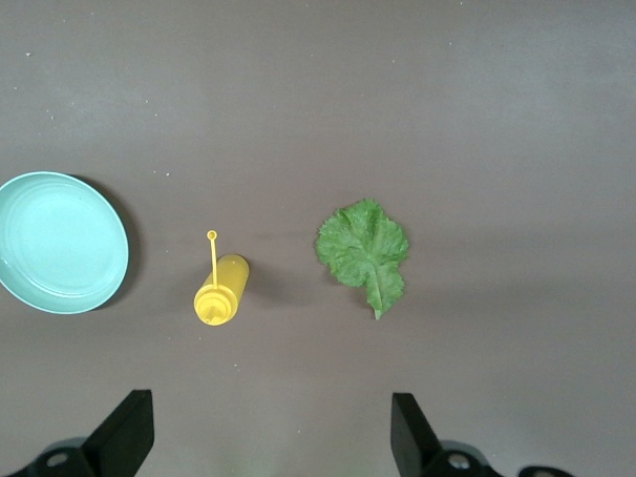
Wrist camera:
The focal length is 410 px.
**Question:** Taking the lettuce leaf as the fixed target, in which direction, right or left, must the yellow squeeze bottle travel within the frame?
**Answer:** right

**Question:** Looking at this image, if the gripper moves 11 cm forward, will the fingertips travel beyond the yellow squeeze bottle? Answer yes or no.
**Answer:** no

